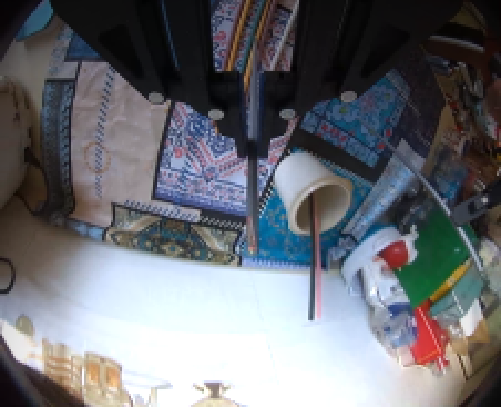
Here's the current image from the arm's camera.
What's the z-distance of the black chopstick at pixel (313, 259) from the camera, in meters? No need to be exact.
0.24 meters
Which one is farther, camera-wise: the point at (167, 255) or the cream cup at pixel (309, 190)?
The point at (167, 255)
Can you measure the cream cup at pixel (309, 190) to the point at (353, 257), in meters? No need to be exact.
0.26 meters
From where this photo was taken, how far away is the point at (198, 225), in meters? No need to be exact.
0.33 meters
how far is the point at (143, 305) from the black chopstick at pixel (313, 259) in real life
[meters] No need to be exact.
0.25 meters
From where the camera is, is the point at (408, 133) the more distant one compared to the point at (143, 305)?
Yes
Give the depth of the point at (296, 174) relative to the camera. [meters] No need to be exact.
0.24 meters
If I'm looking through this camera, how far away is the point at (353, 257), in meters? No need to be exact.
0.38 meters
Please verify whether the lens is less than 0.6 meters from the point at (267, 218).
Yes
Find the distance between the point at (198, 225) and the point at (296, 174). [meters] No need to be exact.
0.19 meters
